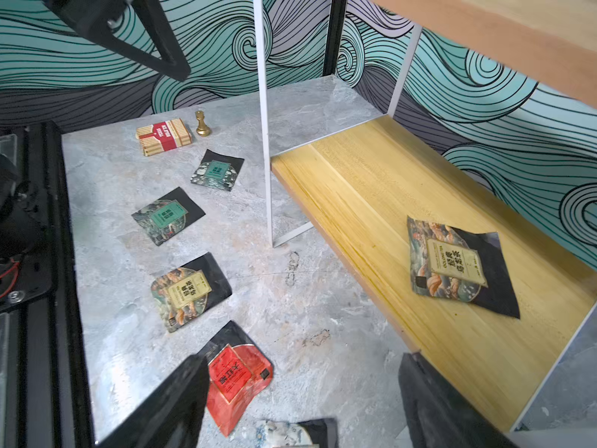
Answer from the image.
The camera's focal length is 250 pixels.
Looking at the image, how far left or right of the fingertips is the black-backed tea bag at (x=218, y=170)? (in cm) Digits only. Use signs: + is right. -15.9
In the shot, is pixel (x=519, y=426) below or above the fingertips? below
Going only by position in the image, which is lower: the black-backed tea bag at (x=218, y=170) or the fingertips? the fingertips
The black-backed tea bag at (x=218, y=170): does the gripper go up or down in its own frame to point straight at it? down
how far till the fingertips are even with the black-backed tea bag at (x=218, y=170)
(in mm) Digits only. 418
